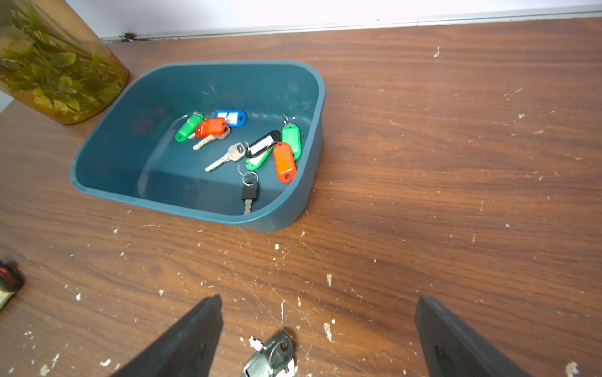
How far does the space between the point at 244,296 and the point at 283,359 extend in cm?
6.0

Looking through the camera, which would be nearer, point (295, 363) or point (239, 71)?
point (295, 363)

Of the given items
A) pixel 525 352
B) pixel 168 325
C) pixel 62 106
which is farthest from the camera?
pixel 62 106

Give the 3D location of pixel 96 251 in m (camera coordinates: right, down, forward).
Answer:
(-0.253, 0.069, 0.252)

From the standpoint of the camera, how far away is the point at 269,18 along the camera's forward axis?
15.26 inches

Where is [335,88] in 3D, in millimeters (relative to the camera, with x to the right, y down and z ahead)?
(40, -133, 301)

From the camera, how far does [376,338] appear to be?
16.4 cm

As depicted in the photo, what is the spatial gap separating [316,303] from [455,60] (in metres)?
0.333

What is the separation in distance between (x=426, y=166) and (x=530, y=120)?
122 mm

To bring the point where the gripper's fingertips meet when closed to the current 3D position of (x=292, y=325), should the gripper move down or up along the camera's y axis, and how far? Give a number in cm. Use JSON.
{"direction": "down", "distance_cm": 5.7}

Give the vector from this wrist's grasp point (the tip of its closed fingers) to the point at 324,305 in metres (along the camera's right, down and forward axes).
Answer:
(0.013, 0.042, 0.085)

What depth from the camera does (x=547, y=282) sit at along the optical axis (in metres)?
0.160

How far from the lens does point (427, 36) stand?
0.318 m

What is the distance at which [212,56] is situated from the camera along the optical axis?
1.364 ft

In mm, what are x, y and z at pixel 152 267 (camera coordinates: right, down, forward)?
(-168, 79, 228)

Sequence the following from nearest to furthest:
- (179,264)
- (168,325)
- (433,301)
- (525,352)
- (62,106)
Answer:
(433,301) → (525,352) → (168,325) → (179,264) → (62,106)

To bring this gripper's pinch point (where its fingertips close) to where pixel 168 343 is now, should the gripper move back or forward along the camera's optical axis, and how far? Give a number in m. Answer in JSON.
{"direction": "back", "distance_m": 0.025}

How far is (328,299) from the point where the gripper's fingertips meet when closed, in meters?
0.096

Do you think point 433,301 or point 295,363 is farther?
point 295,363

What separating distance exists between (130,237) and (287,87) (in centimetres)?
24.8

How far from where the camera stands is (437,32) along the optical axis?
0.318 m

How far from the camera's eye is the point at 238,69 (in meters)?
0.246

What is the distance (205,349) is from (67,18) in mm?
500

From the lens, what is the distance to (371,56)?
12.67 inches

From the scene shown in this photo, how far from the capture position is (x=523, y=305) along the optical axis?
0.156 metres

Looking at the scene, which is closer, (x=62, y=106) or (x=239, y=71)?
(x=239, y=71)

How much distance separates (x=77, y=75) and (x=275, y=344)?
47.9 cm
